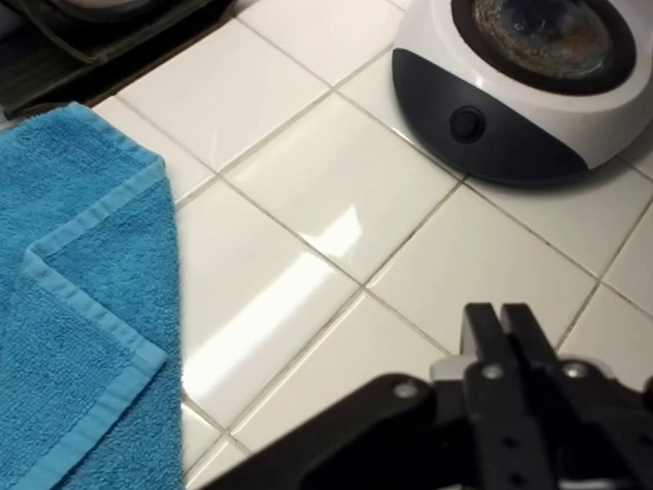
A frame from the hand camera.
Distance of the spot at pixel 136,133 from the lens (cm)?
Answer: 40.7 cm from the camera.
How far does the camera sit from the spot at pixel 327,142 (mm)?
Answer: Somewhere near 425 mm.
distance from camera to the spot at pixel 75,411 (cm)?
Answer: Roughly 30.2 cm.
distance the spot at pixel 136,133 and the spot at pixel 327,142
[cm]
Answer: Looks like 12.0 cm.
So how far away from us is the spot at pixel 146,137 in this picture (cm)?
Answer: 40.6 cm, roughly.
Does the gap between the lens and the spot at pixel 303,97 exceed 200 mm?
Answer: Yes.
